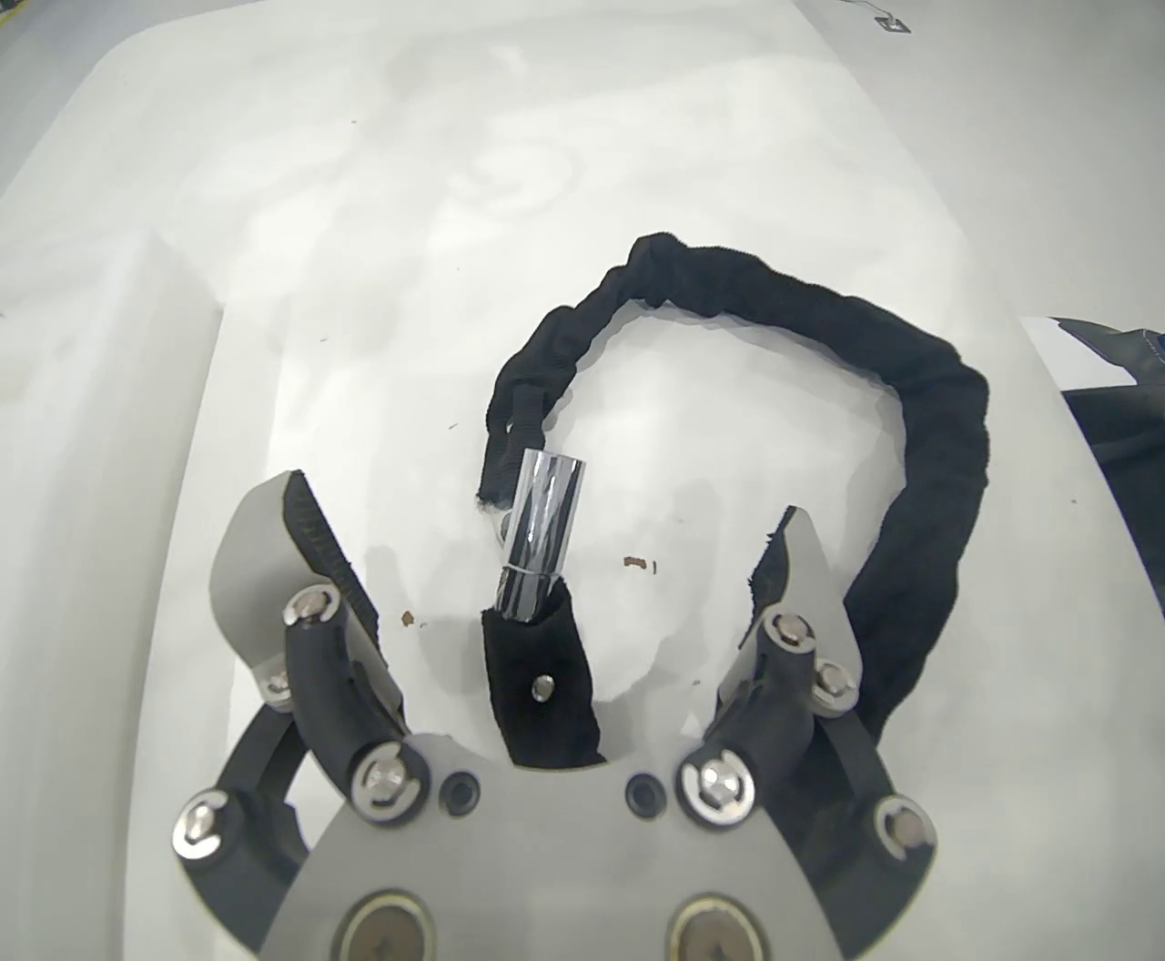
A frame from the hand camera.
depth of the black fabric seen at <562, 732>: 4.9 inches
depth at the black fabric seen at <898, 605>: 5.1 inches
